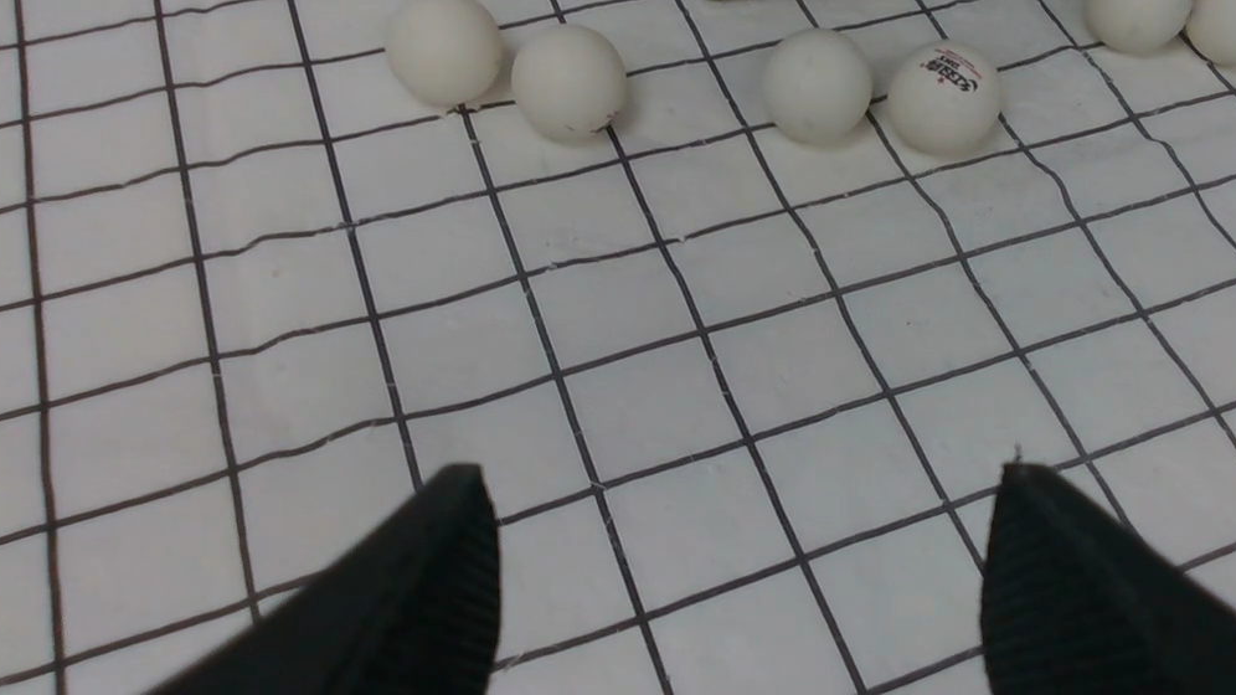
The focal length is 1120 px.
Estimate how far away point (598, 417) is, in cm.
34.4
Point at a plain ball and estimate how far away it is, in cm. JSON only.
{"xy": [443, 32], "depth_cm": 39.3}
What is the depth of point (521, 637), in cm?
30.4
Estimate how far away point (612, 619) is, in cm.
30.9
